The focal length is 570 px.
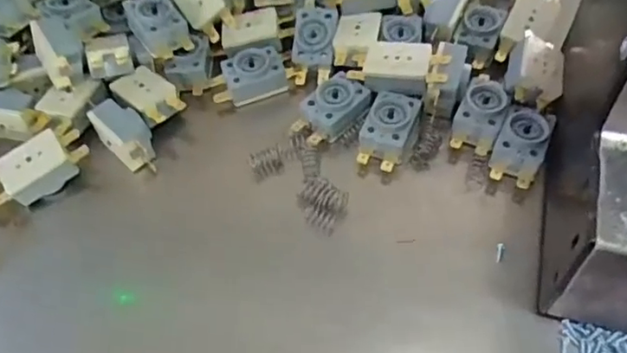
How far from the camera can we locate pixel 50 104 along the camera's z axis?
351 millimetres

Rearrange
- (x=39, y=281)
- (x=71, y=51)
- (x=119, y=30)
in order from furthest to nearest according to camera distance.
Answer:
(x=119, y=30)
(x=71, y=51)
(x=39, y=281)

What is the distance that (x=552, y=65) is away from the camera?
0.333m

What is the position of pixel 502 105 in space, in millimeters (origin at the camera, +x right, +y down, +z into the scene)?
(109, -41, 330)

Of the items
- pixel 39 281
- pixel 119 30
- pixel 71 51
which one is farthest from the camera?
pixel 119 30

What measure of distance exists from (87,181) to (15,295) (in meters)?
0.079

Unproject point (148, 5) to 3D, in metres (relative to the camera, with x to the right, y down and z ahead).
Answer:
(-0.104, -0.108, 0.362)

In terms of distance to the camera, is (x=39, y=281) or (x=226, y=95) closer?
(x=39, y=281)

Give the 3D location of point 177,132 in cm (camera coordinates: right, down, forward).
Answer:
(-8.8, -2.8, 37.3)

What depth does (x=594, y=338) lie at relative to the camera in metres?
0.268

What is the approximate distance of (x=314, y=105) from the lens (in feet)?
1.123

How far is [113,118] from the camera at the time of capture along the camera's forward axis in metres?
0.340

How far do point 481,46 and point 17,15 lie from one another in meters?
0.296

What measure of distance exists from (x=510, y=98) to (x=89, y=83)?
0.836 ft

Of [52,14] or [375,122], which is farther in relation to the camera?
[52,14]

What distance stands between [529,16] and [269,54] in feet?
0.543

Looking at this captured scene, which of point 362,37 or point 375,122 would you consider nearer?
point 375,122

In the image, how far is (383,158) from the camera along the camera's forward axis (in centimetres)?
32.9

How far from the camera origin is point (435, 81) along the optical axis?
333 millimetres

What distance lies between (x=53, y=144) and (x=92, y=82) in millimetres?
50

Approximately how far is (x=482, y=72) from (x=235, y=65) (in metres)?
0.155

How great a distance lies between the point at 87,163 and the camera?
1.165 feet

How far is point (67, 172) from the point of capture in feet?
1.103
